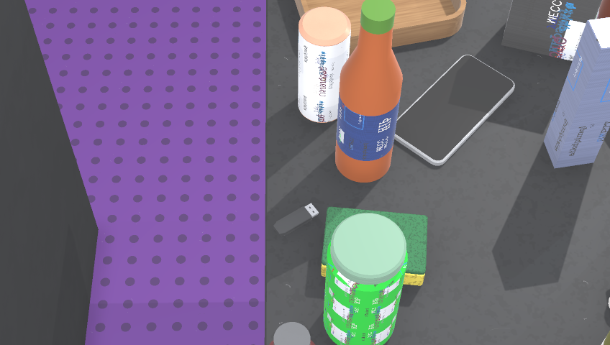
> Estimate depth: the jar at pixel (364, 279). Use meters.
about 0.800 metres
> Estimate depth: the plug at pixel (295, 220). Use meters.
about 0.992 metres
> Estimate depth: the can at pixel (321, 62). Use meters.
about 0.983 metres
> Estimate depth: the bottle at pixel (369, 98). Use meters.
about 0.912 metres
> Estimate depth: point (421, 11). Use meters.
about 1.163 metres
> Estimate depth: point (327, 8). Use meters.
about 0.985 metres
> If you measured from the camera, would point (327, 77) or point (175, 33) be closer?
point (327, 77)
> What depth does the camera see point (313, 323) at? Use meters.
about 0.935 metres
